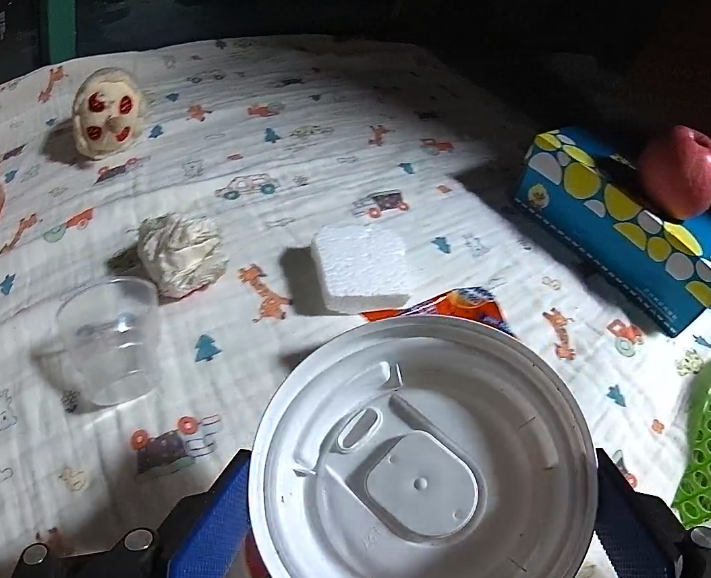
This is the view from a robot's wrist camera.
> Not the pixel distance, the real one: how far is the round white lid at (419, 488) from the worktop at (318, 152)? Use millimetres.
About 357 millimeters, straight-line.
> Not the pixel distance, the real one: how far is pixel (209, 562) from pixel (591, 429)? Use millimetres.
About 253 millimeters, straight-line.
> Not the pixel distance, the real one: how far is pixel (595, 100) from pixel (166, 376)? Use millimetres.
About 655 millimeters, straight-line.
